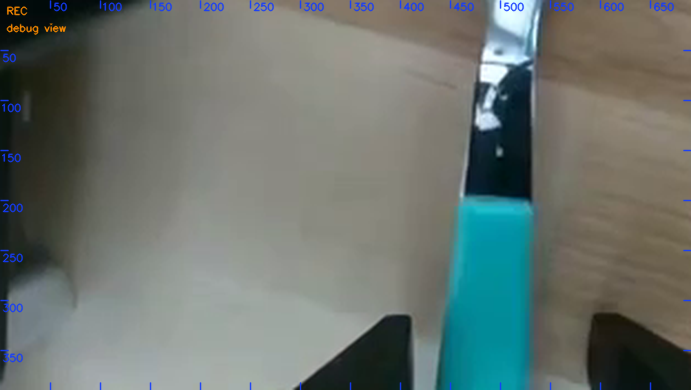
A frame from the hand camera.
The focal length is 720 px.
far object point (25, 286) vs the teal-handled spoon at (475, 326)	point (25, 286)
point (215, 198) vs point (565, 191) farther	point (215, 198)
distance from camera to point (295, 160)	12.8 centimetres
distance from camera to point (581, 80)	10.8 centimetres
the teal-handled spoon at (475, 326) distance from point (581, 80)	4.2 centimetres
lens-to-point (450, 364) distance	11.0 centimetres
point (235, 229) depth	13.7 centimetres
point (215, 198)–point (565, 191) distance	6.3 centimetres
